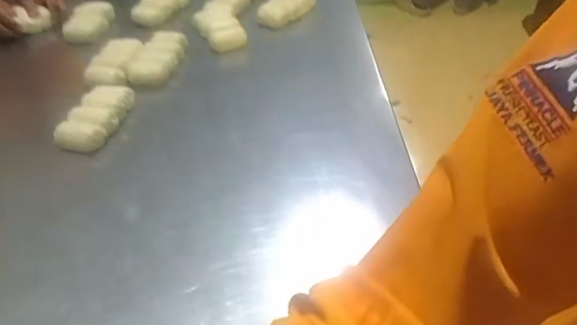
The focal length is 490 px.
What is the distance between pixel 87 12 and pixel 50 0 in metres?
0.153

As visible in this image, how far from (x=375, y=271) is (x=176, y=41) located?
905mm

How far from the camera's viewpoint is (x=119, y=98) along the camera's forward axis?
2.882 feet

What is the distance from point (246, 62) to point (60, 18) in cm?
50.2

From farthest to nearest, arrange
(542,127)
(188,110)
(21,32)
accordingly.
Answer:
(21,32) → (188,110) → (542,127)

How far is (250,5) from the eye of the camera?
1242 mm

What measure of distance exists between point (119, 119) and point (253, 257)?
0.388 m

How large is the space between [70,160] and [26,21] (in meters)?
0.603

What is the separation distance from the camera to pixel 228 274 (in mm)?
606

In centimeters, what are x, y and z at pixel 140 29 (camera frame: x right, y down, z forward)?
(-38.4, -34.4, 126.2)

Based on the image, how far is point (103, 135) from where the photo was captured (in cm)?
82.6

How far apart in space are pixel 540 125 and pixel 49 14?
128.7cm

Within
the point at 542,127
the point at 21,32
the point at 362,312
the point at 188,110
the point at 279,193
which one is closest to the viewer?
the point at 542,127

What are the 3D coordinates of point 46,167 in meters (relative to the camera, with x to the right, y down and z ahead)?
(-0.390, 0.009, 0.787)

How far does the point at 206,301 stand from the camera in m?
0.580

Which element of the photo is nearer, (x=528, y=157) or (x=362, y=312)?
(x=528, y=157)

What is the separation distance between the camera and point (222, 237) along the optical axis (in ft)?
2.119

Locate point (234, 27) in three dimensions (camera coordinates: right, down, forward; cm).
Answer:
(-11.8, -29.6, 106.7)

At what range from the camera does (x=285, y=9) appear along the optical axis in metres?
1.110

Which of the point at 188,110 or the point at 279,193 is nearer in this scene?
the point at 279,193

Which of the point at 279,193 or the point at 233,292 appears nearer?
the point at 233,292

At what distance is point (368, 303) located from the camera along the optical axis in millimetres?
253

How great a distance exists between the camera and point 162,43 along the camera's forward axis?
101.8 centimetres
